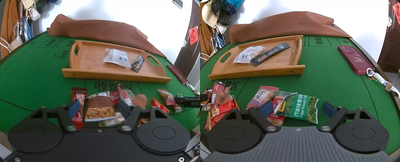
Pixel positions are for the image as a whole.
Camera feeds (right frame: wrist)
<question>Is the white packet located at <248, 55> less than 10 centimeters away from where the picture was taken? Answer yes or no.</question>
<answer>No</answer>
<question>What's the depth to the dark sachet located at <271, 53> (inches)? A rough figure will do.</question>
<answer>12 inches, roughly.</answer>
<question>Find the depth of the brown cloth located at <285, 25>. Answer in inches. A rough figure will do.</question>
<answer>I'd estimate 20 inches.</answer>
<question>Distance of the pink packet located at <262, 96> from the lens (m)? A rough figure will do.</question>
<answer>0.16 meters from the camera.</answer>
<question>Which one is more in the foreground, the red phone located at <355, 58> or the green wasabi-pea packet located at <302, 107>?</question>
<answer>The green wasabi-pea packet is closest.</answer>
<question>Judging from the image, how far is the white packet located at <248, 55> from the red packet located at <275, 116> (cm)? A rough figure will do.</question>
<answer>About 23 centimeters apart.</answer>
